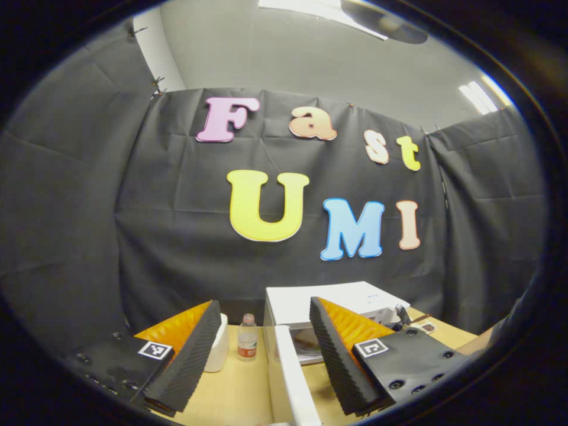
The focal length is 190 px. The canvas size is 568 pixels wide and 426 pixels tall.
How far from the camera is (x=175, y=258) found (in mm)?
647

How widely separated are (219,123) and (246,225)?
57.7 centimetres

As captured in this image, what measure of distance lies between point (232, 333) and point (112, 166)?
3.100 ft

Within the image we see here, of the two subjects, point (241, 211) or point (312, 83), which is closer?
point (241, 211)

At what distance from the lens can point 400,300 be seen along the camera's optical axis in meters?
0.486

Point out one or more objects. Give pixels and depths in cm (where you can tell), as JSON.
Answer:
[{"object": "small bottle", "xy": [246, 346], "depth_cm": 44.0}, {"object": "white appliance", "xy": [218, 352], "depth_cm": 36.7}, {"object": "door", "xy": [292, 378]}]

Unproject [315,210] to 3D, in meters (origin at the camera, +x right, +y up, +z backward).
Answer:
(0.141, 0.011, -0.833)

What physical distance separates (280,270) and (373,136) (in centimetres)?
100.0

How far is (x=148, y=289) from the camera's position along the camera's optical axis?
59.0 cm

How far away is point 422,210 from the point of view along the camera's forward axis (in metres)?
0.979

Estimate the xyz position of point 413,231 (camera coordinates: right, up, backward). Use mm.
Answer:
(774, -114, -930)

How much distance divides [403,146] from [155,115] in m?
1.523

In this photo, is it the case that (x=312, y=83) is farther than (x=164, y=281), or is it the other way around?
(x=312, y=83)

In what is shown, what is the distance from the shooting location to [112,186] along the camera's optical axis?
0.521m

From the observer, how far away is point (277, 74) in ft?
5.234

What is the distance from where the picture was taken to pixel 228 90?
82.6cm

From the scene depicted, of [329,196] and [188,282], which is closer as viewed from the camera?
[188,282]

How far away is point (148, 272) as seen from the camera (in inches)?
23.71
